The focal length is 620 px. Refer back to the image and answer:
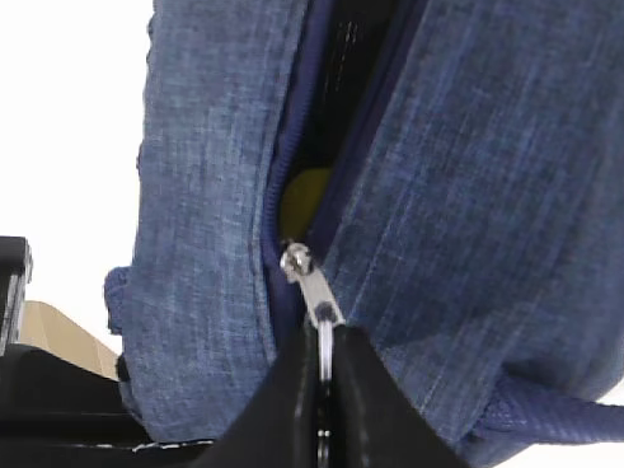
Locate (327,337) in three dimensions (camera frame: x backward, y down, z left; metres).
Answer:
(-0.108, 0.018, -0.003)

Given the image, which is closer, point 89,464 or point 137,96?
point 89,464

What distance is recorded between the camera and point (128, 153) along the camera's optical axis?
422 millimetres

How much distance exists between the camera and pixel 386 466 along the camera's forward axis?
73mm

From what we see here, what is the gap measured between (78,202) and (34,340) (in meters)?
0.10

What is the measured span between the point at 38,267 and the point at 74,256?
0.111 ft

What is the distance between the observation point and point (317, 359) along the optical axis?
3.97 inches

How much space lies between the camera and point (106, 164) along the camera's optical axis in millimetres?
430

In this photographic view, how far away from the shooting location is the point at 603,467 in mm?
315

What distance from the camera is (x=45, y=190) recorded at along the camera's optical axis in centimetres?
45.2

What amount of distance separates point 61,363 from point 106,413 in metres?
0.03

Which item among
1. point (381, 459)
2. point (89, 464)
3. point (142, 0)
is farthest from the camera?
point (142, 0)

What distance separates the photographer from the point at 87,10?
0.43 metres

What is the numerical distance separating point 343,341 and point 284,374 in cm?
1.5

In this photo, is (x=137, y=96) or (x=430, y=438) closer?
(x=430, y=438)

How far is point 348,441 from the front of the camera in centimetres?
8.0

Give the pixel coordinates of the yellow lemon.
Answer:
(303, 200)

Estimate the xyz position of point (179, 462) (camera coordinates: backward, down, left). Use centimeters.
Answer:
(-23.1, 8.3, 4.8)
